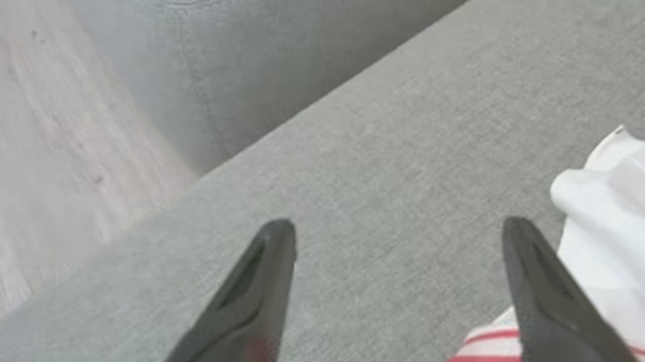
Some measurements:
Q: Given 40 mm, is the spot at pixel <276, 266> nearer the camera than that?
Options: No | Yes
A: No
Q: I want to know how far the spot at pixel <150, 146> is from the camera.
Options: 731 mm | 485 mm | 1102 mm
A: 731 mm
Q: I want the depth gap: how far behind the spot at pixel <554, 270> is the spot at pixel <348, 246>?
Options: 71 mm | 105 mm | 156 mm | 48 mm
A: 105 mm
Q: How far from the camera would you say the spot at pixel <424, 178> is?
Options: 195 mm | 282 mm
A: 195 mm
Q: What's the depth to the spot at pixel <28, 278>?
Options: 384 mm | 670 mm
A: 670 mm
Q: how far between the spot at pixel <150, 146> and the spot at pixel <424, 178>
Options: 599 mm | 991 mm | 363 mm | 219 mm
A: 599 mm
Q: How distant is the spot at pixel <325, 249> from the spot at pixel <348, 246>? A rough figure will do.
A: 8 mm
Q: how far away is the spot at pixel <325, 249> from the camera in this shot
Options: 190 mm | 329 mm
A: 190 mm
